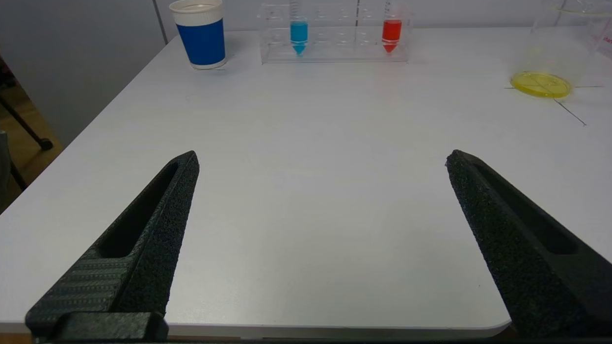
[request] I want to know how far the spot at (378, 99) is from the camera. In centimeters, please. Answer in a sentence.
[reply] The image puts the spot at (378, 99) at a depth of 42.7cm.
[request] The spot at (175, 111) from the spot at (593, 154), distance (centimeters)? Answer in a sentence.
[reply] The segment joining the spot at (175, 111) and the spot at (593, 154) has a length of 48.1cm.
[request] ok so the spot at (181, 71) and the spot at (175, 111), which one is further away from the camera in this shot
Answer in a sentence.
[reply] For the spot at (181, 71) versus the spot at (175, 111), the deeper object is the spot at (181, 71).
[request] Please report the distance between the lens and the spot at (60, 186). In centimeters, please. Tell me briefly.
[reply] From the lens, the spot at (60, 186) is about 31.0cm away.
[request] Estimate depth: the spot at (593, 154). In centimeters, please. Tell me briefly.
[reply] The spot at (593, 154) appears at a camera distance of 33.3cm.
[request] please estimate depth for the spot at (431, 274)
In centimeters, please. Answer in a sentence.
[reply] The distance between the lens and the spot at (431, 274) is 23.1cm.
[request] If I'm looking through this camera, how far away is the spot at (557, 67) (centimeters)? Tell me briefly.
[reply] The spot at (557, 67) lies at roughly 41.1cm from the camera.
